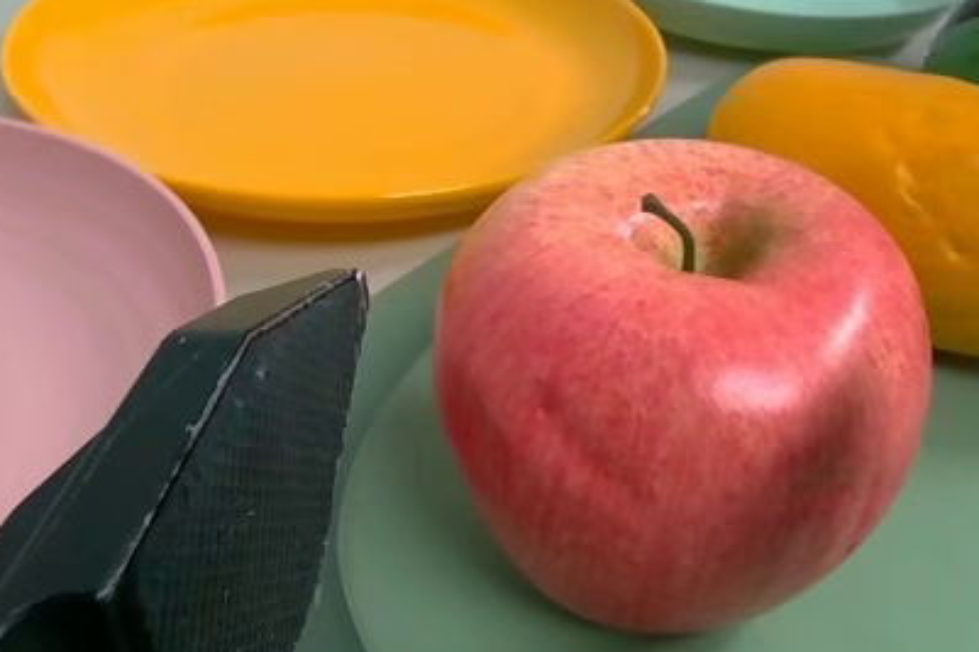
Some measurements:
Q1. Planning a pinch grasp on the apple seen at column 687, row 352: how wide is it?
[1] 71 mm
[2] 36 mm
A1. 1

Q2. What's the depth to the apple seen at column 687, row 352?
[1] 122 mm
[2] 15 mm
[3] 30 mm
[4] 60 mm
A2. 1

